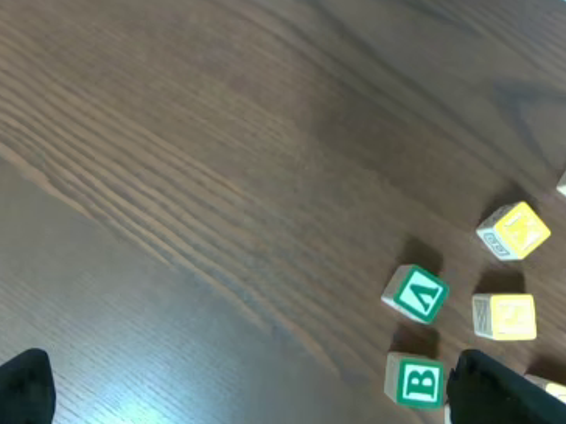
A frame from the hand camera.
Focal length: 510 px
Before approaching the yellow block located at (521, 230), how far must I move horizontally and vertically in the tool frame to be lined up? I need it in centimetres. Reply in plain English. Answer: Aligning the claw with the yellow block located at (521, 230) in the gripper's own frame takes 19.2 cm to the right and 10.1 cm down.
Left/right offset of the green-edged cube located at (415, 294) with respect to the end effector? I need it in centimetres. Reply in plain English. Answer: In the left-right direction, the green-edged cube located at (415, 294) is displaced from the claw by 11.5 cm to the right.
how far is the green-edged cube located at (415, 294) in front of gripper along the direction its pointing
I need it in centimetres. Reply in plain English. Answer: The green-edged cube located at (415, 294) lies ahead of the gripper tips, along the gripper axis, by 21.1 cm.
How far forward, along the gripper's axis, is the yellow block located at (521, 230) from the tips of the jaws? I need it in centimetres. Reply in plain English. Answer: Along the gripper's pointing direction, the yellow block located at (521, 230) lies ahead of the fingertips by 23.6 cm.
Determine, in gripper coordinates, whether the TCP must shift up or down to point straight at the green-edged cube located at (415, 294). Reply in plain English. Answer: For pointing at the green-edged cube located at (415, 294), the required vertical shift in the gripper's frame is down.
